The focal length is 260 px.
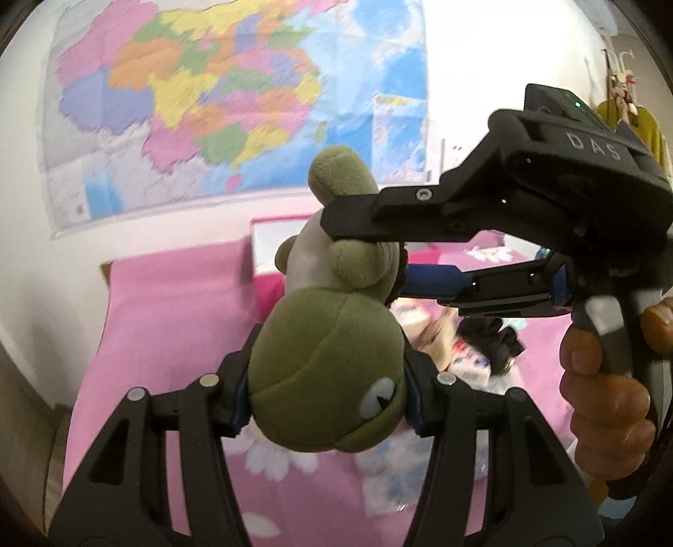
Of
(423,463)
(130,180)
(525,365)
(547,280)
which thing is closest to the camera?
(547,280)

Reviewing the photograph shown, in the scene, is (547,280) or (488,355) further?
(488,355)

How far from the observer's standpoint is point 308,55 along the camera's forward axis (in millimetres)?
360

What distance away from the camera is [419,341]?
30.9 cm

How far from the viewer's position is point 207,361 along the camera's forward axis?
298mm

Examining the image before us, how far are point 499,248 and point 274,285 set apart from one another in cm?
60.9

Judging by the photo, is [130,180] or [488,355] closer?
[488,355]

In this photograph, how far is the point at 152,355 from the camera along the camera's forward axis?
0.29 meters

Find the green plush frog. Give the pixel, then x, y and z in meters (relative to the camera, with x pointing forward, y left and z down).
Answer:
(328,370), at (0.069, -0.001, 0.030)

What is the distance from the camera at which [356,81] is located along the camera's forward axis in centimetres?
40.2

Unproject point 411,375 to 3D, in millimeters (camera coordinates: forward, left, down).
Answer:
(80, -29, 38)

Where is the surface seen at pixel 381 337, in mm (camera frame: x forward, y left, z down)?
(76, -17, 22)

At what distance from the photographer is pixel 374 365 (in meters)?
0.07

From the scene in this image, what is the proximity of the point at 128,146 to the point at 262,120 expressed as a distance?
0.894 ft

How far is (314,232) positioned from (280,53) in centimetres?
45.5

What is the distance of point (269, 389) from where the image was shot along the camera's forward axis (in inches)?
2.77

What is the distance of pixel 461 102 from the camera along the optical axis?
45.8 cm

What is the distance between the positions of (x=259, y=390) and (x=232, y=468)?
0.20 metres

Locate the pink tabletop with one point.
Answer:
(168, 320)
